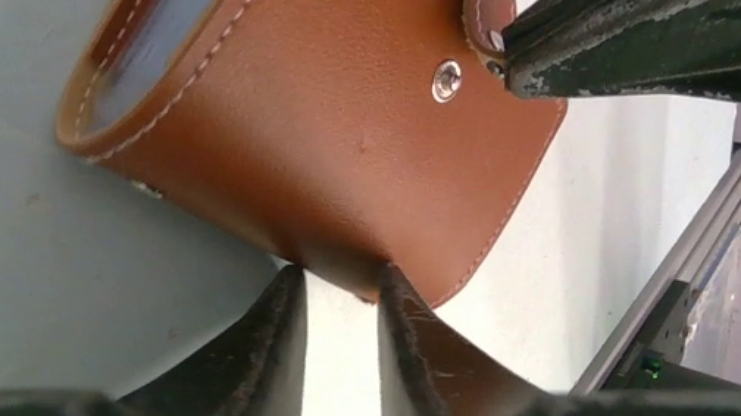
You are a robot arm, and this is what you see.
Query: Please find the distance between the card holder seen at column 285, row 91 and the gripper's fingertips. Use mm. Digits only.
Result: 58
